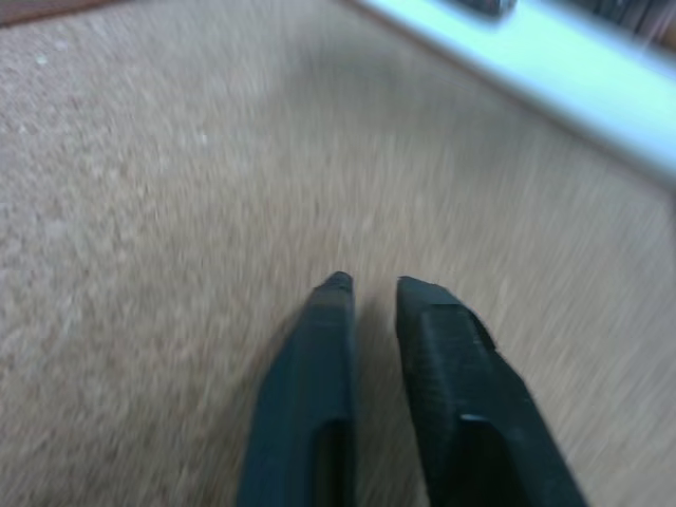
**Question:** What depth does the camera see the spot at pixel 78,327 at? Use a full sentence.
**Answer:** Seen from the camera, the spot at pixel 78,327 lies at a depth of 85 mm.

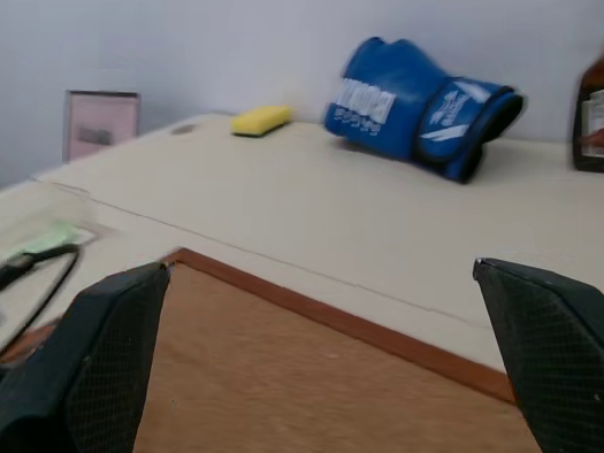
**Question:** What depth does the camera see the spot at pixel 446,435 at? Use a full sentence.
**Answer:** Seen from the camera, the spot at pixel 446,435 lies at a depth of 220 mm.

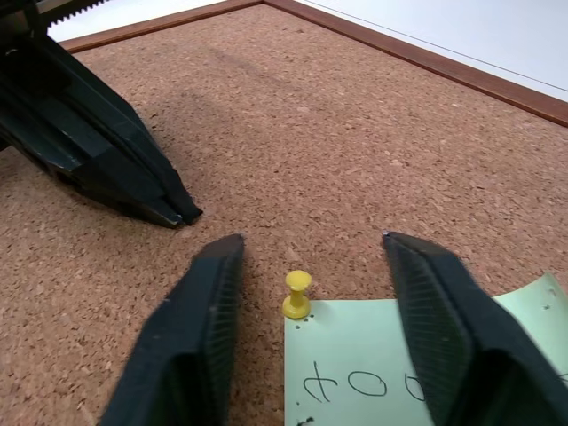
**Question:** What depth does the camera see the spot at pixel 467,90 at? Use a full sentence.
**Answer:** Seen from the camera, the spot at pixel 467,90 lies at a depth of 177 mm.

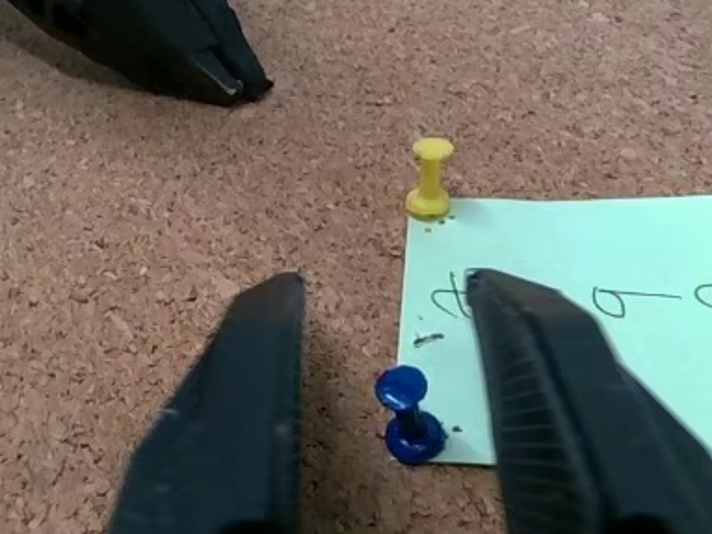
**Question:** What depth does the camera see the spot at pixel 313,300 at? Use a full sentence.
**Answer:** Seen from the camera, the spot at pixel 313,300 lies at a depth of 116 mm.

